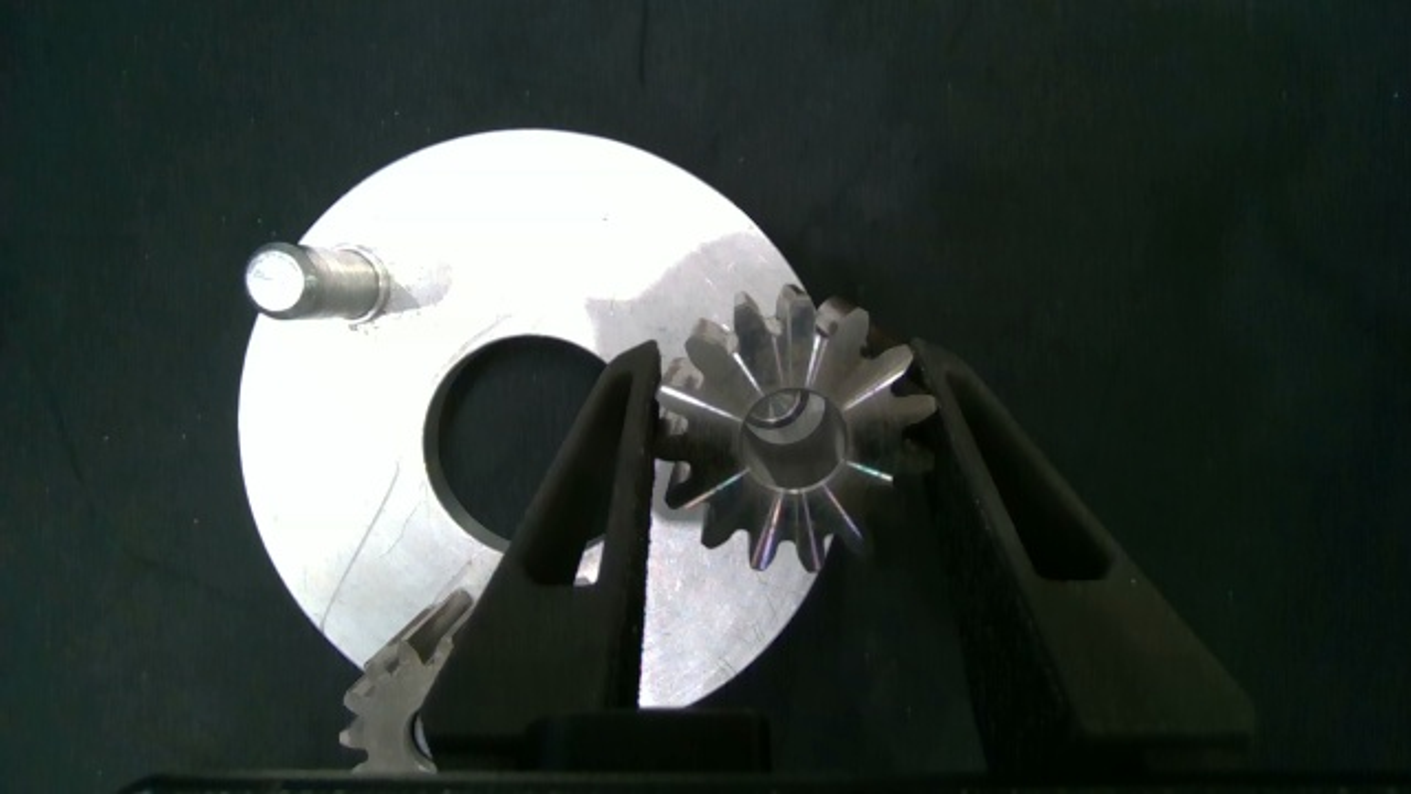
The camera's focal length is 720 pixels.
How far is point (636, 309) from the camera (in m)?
0.157
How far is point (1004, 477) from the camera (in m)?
0.094
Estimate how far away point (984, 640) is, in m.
0.085
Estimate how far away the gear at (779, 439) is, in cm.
10.9
